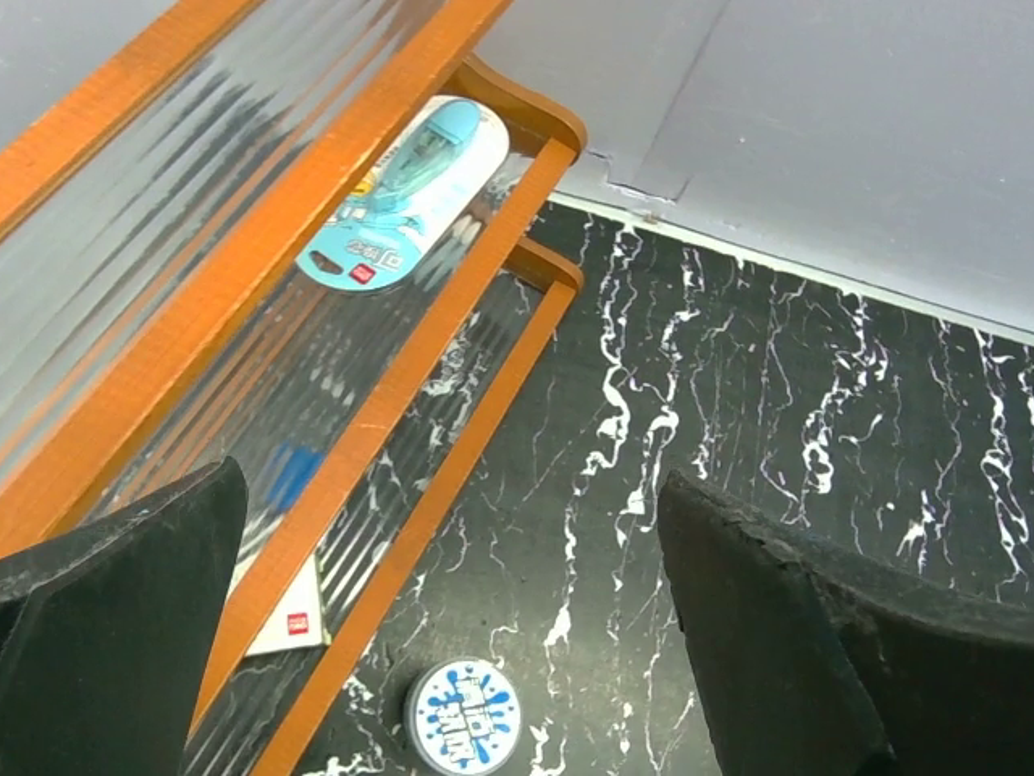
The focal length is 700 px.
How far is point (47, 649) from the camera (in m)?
0.08
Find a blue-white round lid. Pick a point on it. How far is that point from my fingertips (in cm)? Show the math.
Where the fingertips would meet: at (446, 478), depth ≈ 14.9 cm
Blue-white round lid: at (462, 704), depth ≈ 39.2 cm
Forward = object depth - fingertip depth = 39.2 - 14.9 = 24.3 cm
Right of the fingertips ≈ 0.5 cm
Down from the fingertips ≈ 15.6 cm
Total distance = √(forward² + right² + down²) = √(24.3² + 0.5² + 15.6²) = 28.9 cm
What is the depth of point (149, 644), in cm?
10.4
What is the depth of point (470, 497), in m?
0.51
